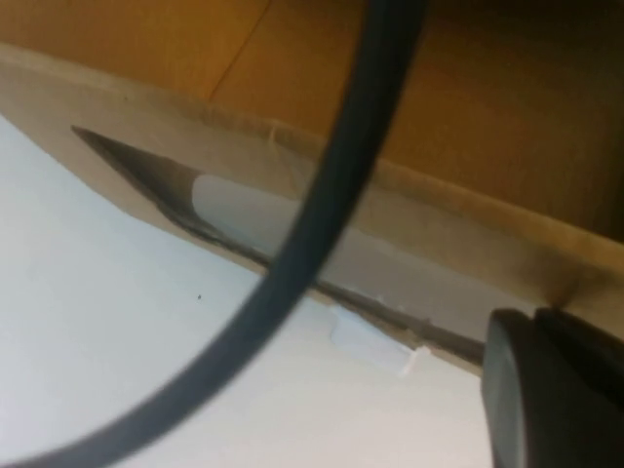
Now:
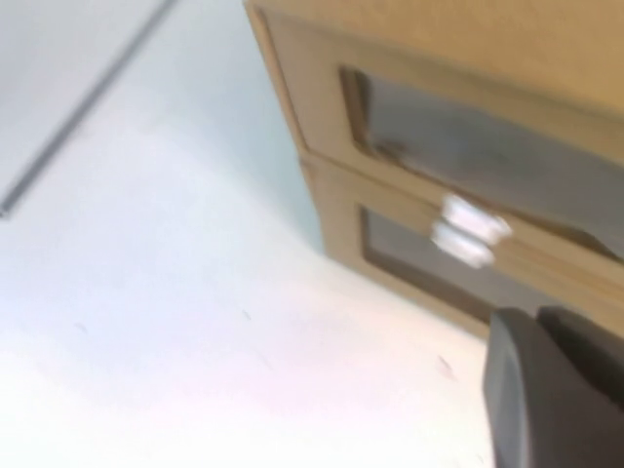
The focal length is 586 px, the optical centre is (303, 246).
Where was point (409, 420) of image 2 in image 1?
[431, 428]
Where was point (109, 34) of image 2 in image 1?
out of view
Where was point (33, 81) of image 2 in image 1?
out of view
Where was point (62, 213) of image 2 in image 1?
out of view
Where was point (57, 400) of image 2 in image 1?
out of view
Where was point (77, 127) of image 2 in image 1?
out of view
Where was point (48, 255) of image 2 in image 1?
out of view
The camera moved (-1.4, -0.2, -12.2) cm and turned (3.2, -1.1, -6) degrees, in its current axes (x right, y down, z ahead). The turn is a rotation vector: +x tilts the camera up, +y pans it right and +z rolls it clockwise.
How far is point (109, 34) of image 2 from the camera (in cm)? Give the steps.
Match in image 1: out of view, so can't triangulate
Depth: about 86.2 cm
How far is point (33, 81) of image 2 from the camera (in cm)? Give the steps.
Match in image 1: out of view, so can't triangulate
Depth: about 84.1 cm
